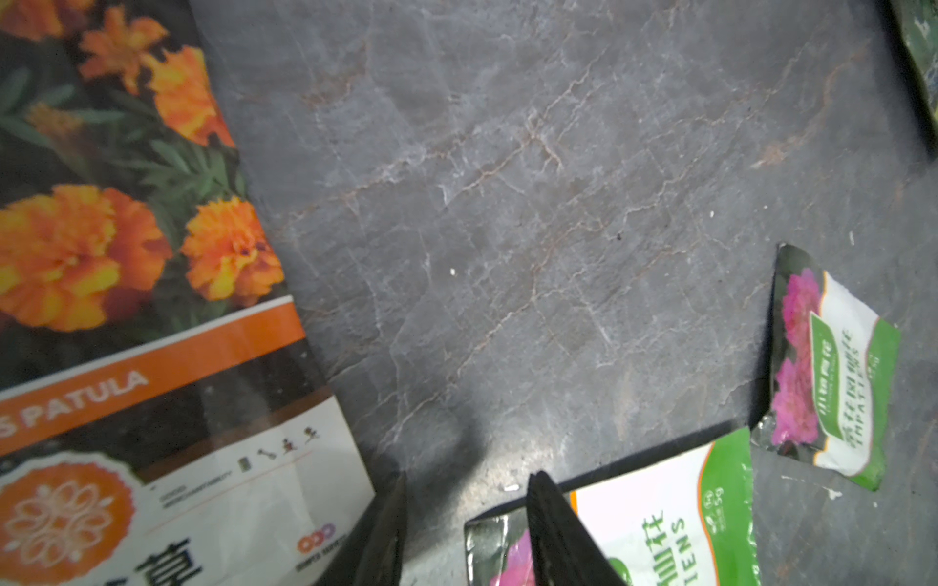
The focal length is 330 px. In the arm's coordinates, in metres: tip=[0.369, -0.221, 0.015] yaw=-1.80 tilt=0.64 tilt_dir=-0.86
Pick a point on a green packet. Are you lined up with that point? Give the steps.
Green packet: at (666, 517)
Where the gripper would land if lowered straight down: (452, 466)
Error right in the picture ≈ 0.096 m
Error up in the picture ≈ -0.036 m
Picture right, in the arm's axes = (cos(yaw), sin(yaw)) = (cos(-1.80), sin(-1.80)) = (-0.227, -0.974)
Picture up, in the arm's axes = (-sin(yaw), cos(yaw)) = (0.974, -0.227)
Move = error right · picture right + error up · picture up = 0.096 · (-0.227, -0.974) + (-0.036) · (0.974, -0.227) = (-0.057, -0.085) m
Target = tip + move = (0.369, -0.221) + (-0.057, -0.085) = (0.312, -0.306) m
Distance to move = √((-0.057)² + (-0.085)²) = 0.102 m
Lined up (within 0.02 m)? 0.102 ≥ 0.02, so no
